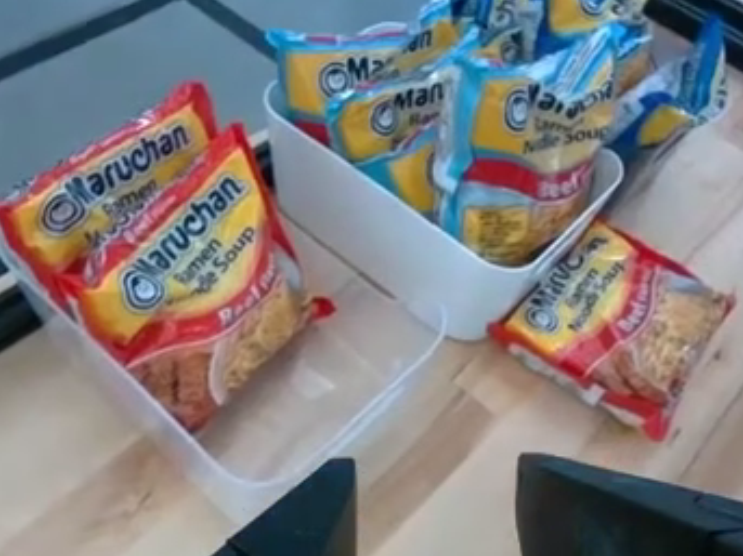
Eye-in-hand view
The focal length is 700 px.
Q: The red Maruchan packet at (53, 217): left or right of the hand?
A: left
Q: Would the gripper still be short of the white bin at (390, 243) after advancing 8 inches in the direction it points? True or false?
A: True
Q: Find the depth of the red Maruchan packet at (53, 217). Give it in inches. Round it.
A: 13
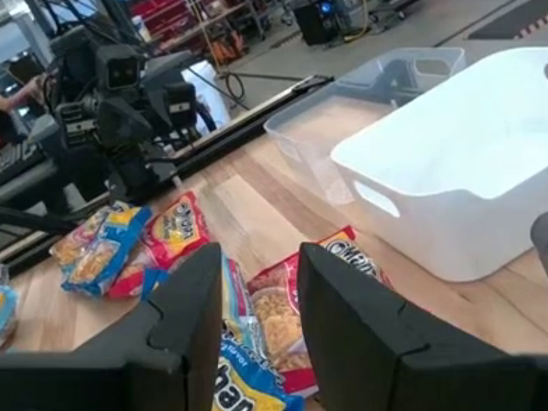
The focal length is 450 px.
Q: The beef packet at (273, 285): left or right of the hand?
A: right
Q: Would the gripper still be short of the blue-banded packet at (90, 280) after advancing 30 inches in the direction it points? True or false?
A: False
Q: Find the depth of the beef packet at (273, 285). Give it in inches. Round it.
A: 13
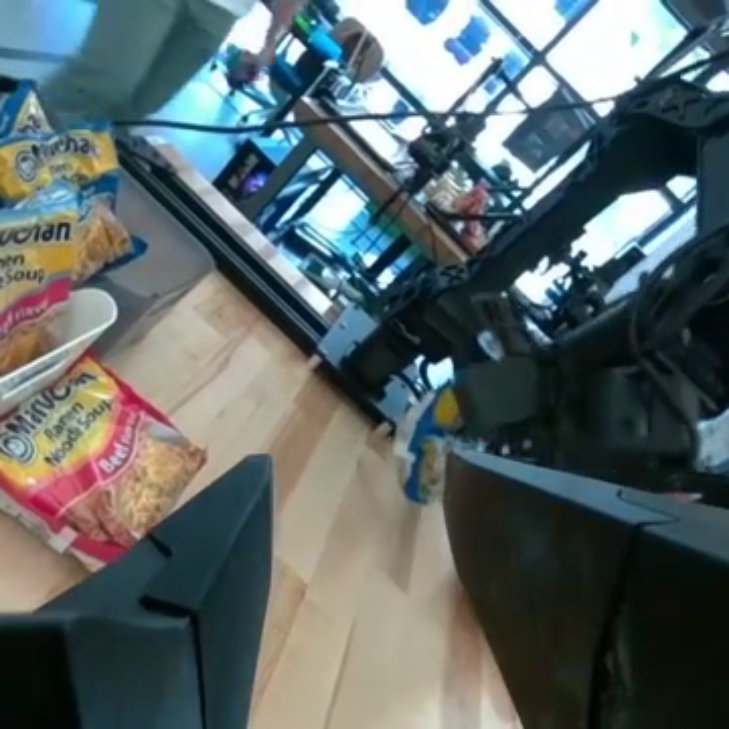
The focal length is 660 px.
Q: The packet at (86, 464): left or right of the hand?
A: left
Q: Would the gripper still be short of the packet at (86, 464) after advancing 5 inches in the direction it points? True or false?
A: True
